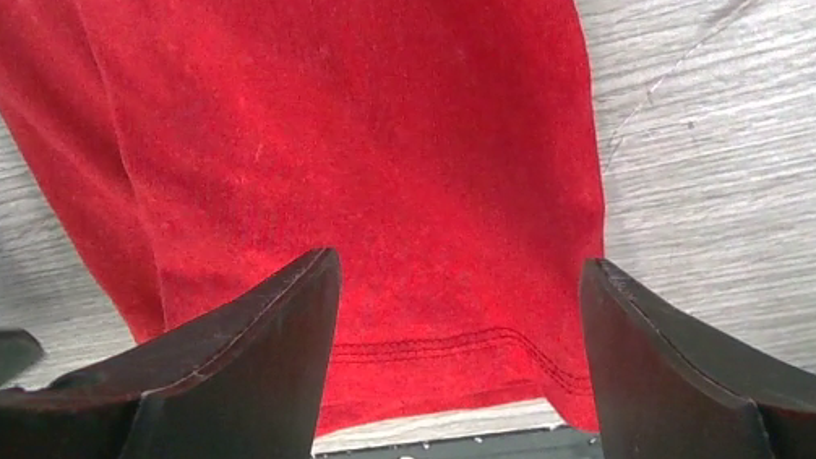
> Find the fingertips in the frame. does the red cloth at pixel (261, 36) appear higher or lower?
higher
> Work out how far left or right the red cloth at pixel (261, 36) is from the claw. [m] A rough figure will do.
0.06 to the left
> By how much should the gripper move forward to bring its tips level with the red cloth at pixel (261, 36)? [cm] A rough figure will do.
8
